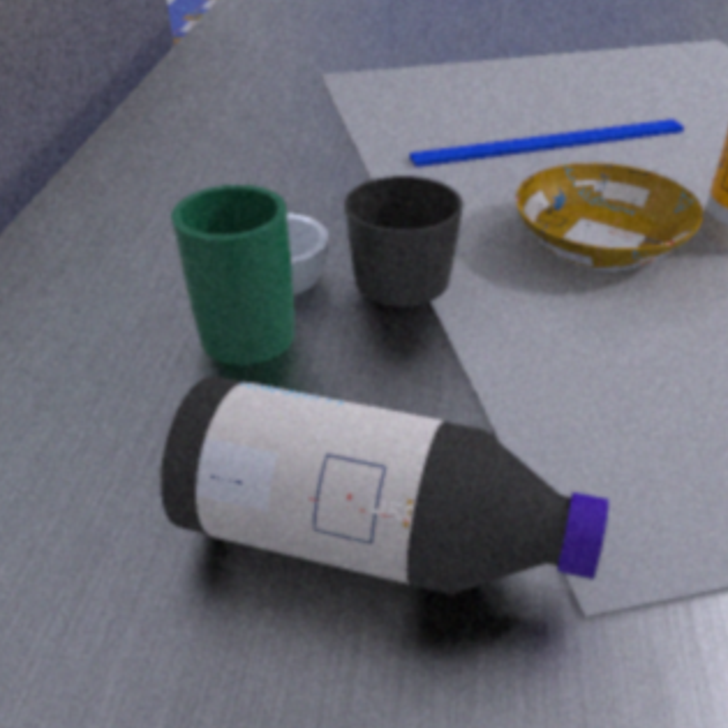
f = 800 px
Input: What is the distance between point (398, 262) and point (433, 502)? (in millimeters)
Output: 198 mm
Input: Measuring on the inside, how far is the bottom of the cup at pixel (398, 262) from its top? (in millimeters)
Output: 45 mm
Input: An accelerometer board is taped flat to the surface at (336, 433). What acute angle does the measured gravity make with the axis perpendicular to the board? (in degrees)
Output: 8 degrees
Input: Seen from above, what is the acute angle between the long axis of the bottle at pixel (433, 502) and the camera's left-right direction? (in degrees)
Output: 17 degrees
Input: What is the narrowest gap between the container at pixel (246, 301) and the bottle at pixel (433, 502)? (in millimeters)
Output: 69 mm
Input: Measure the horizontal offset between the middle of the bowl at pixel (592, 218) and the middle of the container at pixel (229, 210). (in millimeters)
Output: 232 mm
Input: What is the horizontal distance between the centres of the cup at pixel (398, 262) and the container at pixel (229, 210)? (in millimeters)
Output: 101 mm
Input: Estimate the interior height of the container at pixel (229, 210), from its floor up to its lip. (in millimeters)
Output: 67 mm
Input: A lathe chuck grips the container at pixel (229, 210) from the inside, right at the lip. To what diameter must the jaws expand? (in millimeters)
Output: 47 mm
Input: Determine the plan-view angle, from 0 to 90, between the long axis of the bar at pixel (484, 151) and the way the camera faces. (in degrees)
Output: 76 degrees
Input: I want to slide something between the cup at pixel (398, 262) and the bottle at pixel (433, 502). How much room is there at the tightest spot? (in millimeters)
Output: 132 mm
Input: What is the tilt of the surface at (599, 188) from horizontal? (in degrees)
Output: 50 degrees
